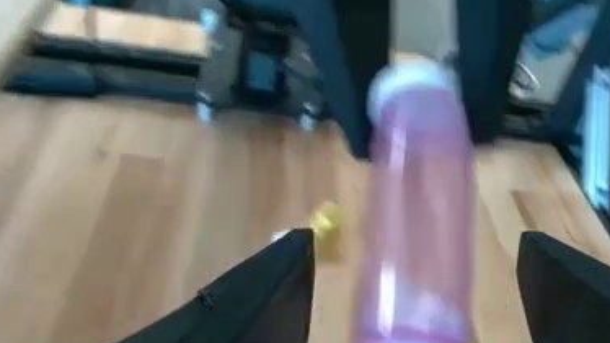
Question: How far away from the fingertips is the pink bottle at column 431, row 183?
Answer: 1.6 cm

